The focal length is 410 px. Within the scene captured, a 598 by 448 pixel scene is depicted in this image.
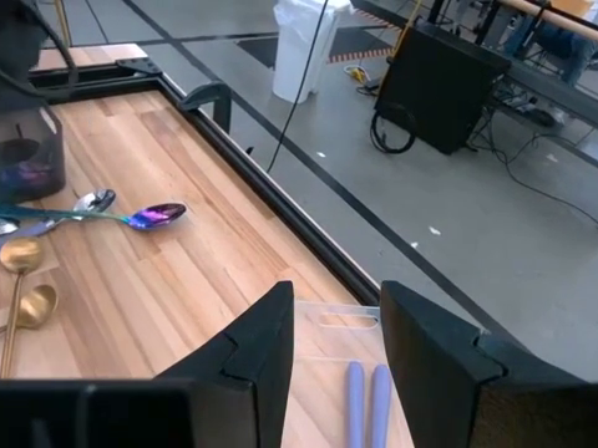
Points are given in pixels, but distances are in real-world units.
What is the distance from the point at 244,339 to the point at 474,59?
7.973 feet

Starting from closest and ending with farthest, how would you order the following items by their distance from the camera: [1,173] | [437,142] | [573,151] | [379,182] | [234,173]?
[1,173] < [234,173] < [379,182] < [437,142] < [573,151]

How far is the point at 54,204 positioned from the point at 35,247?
0.08m

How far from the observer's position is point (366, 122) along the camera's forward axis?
2.67 meters

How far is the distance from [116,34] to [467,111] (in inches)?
96.15

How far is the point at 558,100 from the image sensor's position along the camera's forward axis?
7.326 ft

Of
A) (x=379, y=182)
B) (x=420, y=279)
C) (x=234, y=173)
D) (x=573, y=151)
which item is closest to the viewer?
(x=234, y=173)

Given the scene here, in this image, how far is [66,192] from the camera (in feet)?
1.65

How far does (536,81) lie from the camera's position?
226.7 cm

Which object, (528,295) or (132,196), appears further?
(528,295)

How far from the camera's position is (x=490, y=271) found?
6.090 ft

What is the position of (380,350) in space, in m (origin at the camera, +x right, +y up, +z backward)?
(0.089, -0.138, -0.437)

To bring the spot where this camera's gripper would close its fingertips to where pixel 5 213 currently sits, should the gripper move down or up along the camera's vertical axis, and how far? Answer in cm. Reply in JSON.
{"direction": "up", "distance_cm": 3.1}

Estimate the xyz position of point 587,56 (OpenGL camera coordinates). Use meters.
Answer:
(1.663, 0.965, -2.281)

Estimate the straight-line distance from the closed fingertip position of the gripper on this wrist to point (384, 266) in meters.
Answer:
1.68

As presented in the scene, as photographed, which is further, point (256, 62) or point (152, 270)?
point (256, 62)

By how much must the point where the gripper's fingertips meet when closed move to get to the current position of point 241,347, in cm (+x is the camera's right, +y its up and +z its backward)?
(-2.2, -0.2, 4.1)

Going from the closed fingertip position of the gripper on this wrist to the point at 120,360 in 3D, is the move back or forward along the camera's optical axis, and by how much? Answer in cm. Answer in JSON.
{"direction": "forward", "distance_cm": 26.2}

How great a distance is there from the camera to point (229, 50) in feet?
9.97

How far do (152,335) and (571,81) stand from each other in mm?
2823

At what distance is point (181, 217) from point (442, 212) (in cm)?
183.8

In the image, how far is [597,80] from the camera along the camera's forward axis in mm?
3155

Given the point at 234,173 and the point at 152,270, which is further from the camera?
the point at 234,173

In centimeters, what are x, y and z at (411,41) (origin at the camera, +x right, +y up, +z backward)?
(63.9, 103.2, -227.0)

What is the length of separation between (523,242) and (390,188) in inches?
29.10

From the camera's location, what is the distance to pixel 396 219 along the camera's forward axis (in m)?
1.99

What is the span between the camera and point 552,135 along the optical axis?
2644 millimetres
